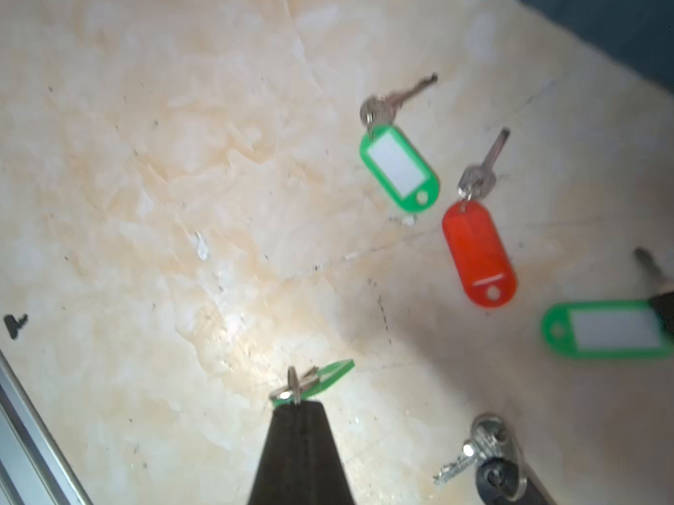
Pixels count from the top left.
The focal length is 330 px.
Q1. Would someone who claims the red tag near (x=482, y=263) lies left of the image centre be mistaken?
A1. yes

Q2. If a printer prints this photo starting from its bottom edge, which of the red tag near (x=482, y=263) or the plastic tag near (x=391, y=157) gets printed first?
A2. the red tag

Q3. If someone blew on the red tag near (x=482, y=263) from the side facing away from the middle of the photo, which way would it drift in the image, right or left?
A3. left

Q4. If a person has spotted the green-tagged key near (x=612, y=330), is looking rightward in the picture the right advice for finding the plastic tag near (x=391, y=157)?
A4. no

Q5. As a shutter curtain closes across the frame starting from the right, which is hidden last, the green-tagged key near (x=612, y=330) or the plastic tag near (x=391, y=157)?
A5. the plastic tag

